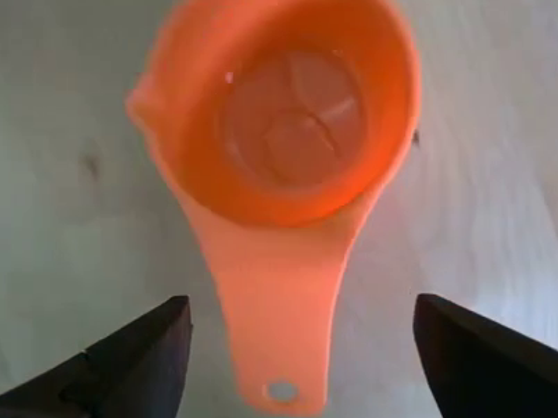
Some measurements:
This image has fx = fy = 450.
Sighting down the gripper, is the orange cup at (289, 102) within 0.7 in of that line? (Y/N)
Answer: N
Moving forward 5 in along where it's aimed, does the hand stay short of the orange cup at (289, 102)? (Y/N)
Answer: N
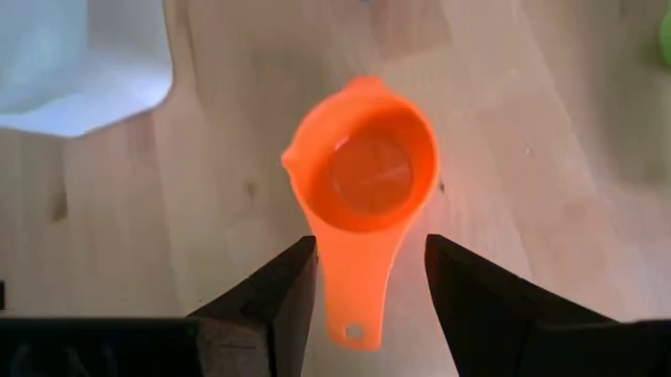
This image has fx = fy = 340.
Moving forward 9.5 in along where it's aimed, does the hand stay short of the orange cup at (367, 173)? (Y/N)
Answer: N
